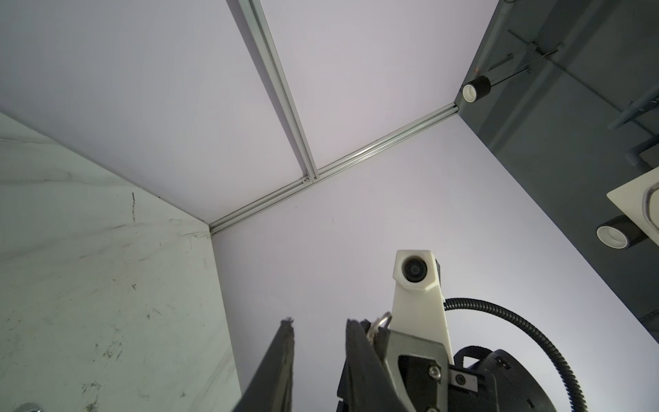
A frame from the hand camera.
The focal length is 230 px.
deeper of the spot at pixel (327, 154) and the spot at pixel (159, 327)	The spot at pixel (327, 154)
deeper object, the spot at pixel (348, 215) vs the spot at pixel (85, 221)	The spot at pixel (348, 215)
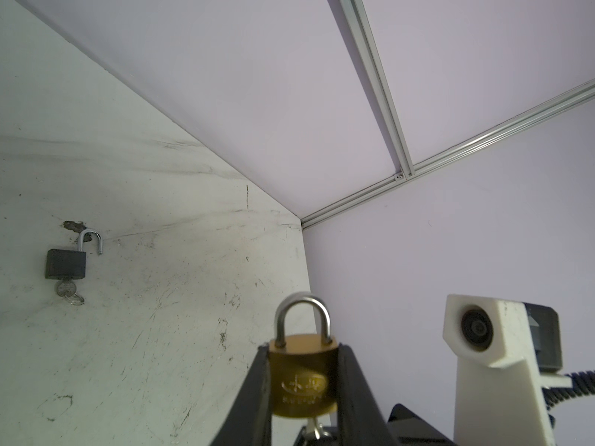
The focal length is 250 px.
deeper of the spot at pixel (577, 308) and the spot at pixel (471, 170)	The spot at pixel (471, 170)
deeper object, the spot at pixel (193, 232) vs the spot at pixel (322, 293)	The spot at pixel (322, 293)
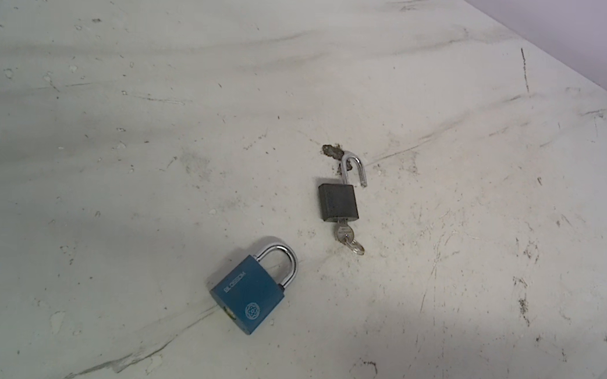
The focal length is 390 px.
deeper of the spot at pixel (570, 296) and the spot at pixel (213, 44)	The spot at pixel (570, 296)
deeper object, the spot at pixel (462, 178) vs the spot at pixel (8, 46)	The spot at pixel (462, 178)
